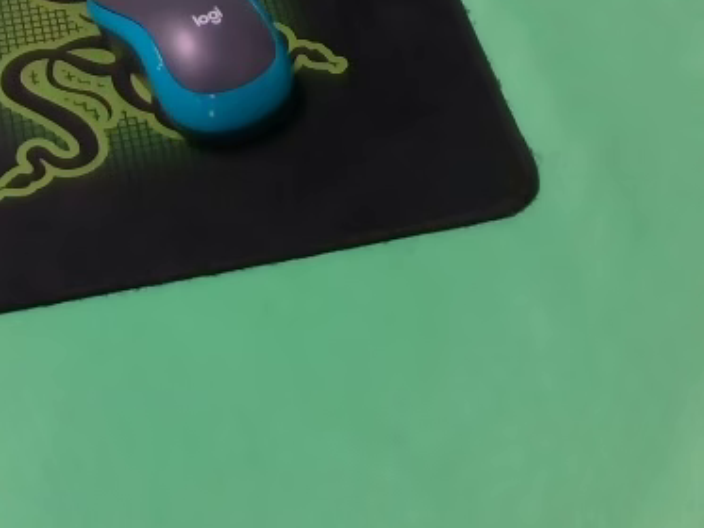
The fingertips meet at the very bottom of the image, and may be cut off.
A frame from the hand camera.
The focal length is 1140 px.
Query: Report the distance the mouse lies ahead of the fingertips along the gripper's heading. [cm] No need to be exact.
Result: approx. 31 cm
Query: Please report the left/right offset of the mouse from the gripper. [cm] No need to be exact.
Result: left: 1 cm
